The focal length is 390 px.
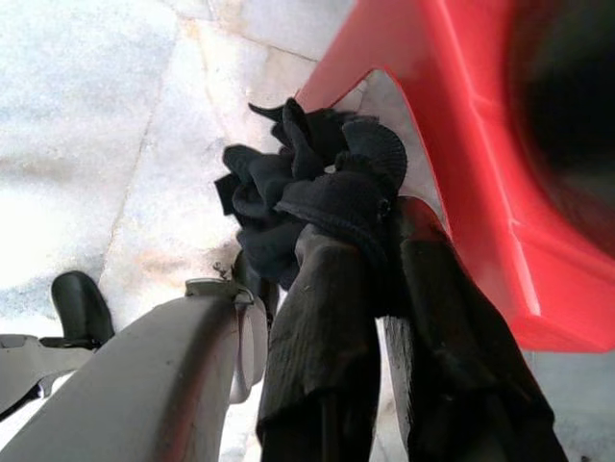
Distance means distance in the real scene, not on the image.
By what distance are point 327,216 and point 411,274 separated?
0.074ft

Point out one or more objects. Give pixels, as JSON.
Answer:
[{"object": "bunched black cloth", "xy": [299, 192]}]

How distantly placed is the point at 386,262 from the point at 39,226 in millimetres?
692

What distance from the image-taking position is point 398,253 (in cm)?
7.2

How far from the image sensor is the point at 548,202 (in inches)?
8.05

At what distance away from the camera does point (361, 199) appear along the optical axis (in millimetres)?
85

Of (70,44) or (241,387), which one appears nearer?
(241,387)

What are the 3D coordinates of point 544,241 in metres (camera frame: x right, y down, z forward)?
(0.124, 0.007, 0.204)

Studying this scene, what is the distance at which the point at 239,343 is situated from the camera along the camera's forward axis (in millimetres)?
254

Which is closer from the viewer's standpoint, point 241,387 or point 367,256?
point 367,256

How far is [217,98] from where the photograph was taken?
2.022 ft

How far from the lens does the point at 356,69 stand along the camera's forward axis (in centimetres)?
32.9

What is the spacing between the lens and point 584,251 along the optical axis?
0.202m

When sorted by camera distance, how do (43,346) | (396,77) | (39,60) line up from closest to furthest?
(396,77)
(43,346)
(39,60)

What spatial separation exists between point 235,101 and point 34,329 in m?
0.489

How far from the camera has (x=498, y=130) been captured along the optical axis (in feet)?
0.696

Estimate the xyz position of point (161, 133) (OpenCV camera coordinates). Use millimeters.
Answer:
(-232, -149, 613)

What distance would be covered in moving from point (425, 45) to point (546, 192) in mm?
110
